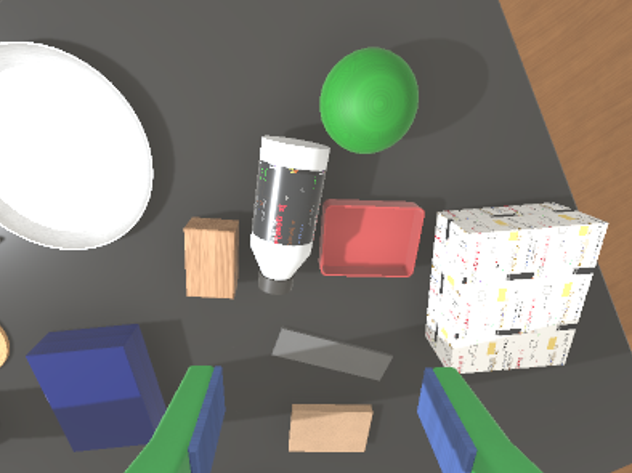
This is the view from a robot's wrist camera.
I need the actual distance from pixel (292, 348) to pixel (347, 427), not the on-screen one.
123 millimeters

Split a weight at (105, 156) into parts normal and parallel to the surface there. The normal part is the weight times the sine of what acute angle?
90 deg

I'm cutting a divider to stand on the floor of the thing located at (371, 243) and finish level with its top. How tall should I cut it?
18 millimeters

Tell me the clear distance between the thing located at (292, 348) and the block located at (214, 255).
65 millimeters

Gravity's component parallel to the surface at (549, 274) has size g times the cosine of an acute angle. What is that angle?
90 deg

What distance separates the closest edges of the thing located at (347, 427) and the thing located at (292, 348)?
39 millimeters

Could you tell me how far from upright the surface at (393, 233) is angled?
90 deg

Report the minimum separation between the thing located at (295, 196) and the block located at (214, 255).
12 millimeters

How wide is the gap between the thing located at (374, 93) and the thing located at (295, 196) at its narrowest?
6 millimeters

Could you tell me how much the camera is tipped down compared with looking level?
69 deg

